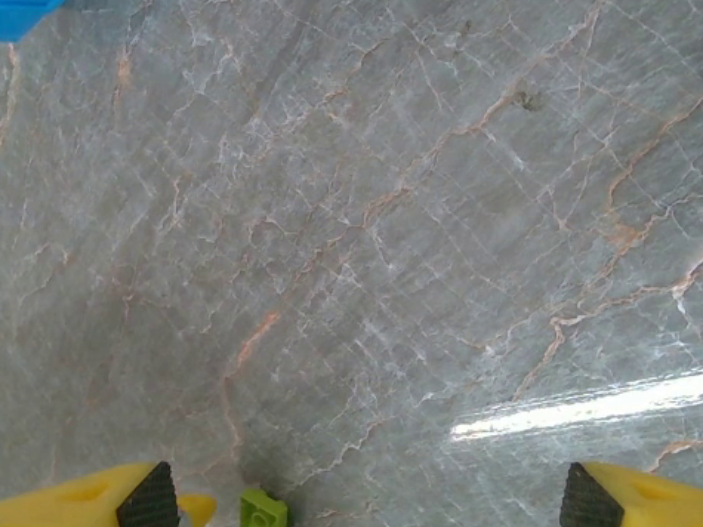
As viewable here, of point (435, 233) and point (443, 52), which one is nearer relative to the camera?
point (443, 52)

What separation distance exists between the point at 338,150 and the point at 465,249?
7.7cm

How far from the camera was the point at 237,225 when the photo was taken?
1.064 feet

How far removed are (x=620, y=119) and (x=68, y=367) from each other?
17.25 inches

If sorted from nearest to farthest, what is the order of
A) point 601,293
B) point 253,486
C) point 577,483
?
1. point 577,483
2. point 601,293
3. point 253,486

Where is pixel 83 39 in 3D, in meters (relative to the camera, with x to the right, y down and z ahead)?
(-0.161, -0.135, 0.351)

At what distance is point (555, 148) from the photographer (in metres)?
0.222

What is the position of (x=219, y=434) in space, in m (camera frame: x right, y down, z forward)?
(-0.088, 0.114, 0.385)

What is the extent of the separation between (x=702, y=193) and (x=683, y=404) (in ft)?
0.273

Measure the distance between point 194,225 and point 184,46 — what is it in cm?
9.9

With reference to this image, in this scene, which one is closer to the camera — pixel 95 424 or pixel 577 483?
pixel 577 483

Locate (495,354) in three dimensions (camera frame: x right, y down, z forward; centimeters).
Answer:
(6.5, 4.1, 26.0)

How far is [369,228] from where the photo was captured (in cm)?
27.7

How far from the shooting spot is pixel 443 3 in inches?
9.05

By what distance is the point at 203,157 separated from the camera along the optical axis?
1.064ft

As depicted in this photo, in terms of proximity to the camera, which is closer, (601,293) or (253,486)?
(601,293)

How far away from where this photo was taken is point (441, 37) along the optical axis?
0.767ft

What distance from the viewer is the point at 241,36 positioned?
287 millimetres

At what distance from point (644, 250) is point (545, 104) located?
0.067 m

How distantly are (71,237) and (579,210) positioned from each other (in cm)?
34.6

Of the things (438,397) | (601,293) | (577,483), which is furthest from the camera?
(438,397)

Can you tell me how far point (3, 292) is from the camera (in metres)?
0.492

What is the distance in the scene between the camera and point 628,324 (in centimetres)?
22.4
